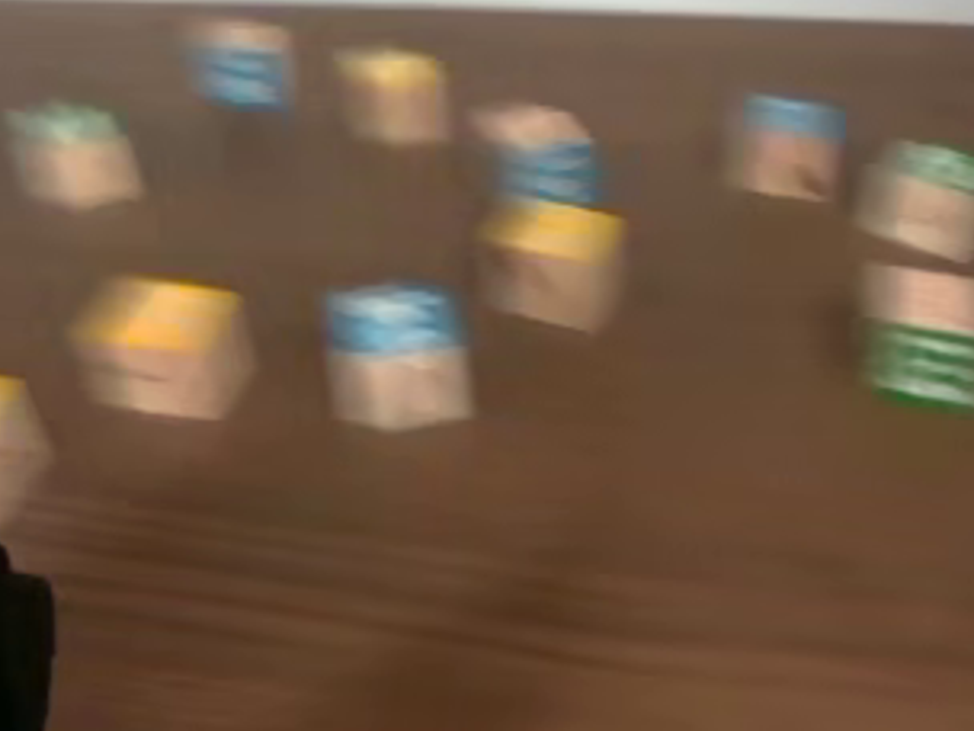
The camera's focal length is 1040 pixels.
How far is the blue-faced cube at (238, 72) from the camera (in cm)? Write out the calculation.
Real size ≈ 4.4 cm
Opposite edges: (238, 20), (238, 107)
Size in the image = 107 − 20 = 87 px
Distance from the camera = focal length × real size / size in the image = 1040 × 4.4 / 87 = 52.6 cm
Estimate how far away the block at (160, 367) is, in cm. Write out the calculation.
Real size ≈ 4.1 cm
Opposite edges: (156, 412), (170, 284)
Size in the image = √((170 − 156)² + (412 − 284)²) = 129 px
Distance from the camera = focal length × real size / size in the image = 1040 × 4.1 / 129 = 33.1 cm
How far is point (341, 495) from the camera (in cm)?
30.7
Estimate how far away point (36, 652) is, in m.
0.092
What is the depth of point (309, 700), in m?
0.252
